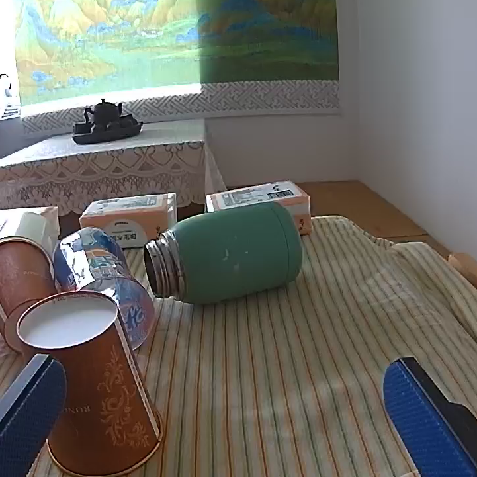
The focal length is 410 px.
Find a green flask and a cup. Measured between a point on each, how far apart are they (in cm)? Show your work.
Green flask: at (237, 252), depth ≈ 31.9 cm
Cup: at (108, 428), depth ≈ 18.0 cm
Gap across the image ≈ 10.8 cm
Depth gap = 31.9 - 18.0 = 13.9 cm
Total distance = sqrt(gap across the image^2 + depth gap^2) = sqrt(10.8^2 + 13.9^2) = 17.6 cm
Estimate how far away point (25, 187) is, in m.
1.10
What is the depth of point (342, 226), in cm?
47.7
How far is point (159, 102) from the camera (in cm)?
170.1
